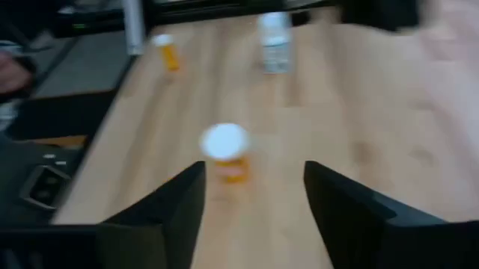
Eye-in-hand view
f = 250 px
Q: how much to move the arm left or right and up or down so it lines up with the white bottle seen at <275, 25>
In millimetres, please.
A: 41 mm right, then 81 mm up
Q: Quick one: depth of the white cap seen at <225, 140> in millimetres?
A: 254 mm
Q: The white bottle seen at <275, 25>: how far in front of the fingers, along the direction the hand points in millimetres?
A: 284 mm
Q: Is the white cap seen at <225, 140> on the left or right of the gripper as seen in the photo?
A: left
